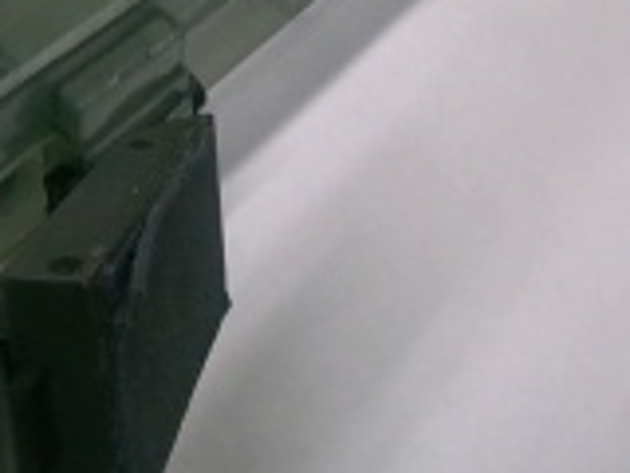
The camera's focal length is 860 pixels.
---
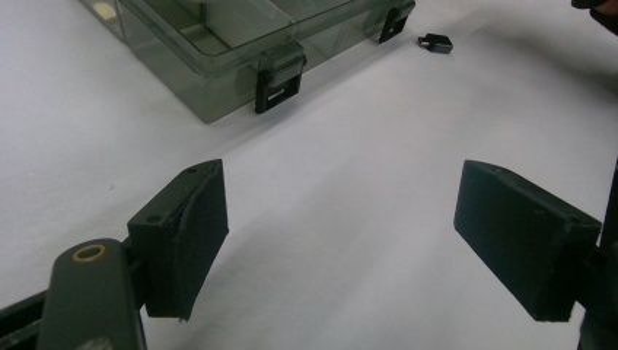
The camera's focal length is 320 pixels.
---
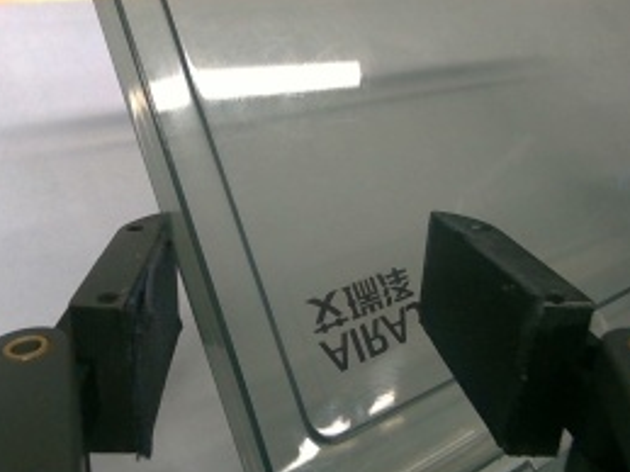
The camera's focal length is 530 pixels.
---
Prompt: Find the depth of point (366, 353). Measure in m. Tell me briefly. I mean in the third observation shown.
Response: Estimated at 0.13 m.

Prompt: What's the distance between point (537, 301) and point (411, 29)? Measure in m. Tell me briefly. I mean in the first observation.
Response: Just about 0.07 m.

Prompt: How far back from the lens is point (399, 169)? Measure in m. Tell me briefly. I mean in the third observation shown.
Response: About 0.18 m from the camera.

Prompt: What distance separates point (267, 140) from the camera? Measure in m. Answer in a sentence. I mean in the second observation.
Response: It's 0.15 m away.

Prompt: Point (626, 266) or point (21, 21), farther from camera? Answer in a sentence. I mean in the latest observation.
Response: Point (626, 266) is further.

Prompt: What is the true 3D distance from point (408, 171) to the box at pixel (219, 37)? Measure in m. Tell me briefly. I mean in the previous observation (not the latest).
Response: Around 0.13 m.

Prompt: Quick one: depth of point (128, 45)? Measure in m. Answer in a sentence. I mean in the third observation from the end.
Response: I'd say 0.12 m.

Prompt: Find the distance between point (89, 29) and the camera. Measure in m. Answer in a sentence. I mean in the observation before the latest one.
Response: The camera is 0.16 m from point (89, 29).

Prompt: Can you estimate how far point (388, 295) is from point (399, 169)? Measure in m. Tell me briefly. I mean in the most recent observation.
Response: approx 0.05 m

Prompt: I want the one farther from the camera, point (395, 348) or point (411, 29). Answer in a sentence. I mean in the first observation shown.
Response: Point (411, 29) is the more distant one.

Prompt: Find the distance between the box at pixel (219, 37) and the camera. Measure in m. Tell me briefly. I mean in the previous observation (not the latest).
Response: Roughly 0.18 m.

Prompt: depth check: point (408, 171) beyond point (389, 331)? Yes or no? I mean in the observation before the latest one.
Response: yes

